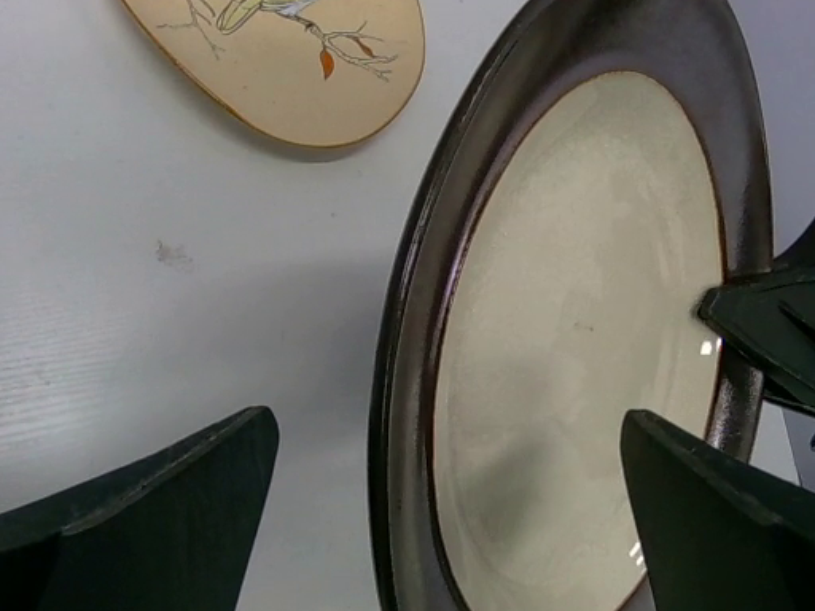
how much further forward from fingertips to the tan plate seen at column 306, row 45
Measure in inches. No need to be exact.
13 in
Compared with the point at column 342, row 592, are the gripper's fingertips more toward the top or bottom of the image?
top
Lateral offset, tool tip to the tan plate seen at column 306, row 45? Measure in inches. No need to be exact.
left 4 in
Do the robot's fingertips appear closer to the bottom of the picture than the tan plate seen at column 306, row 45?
yes
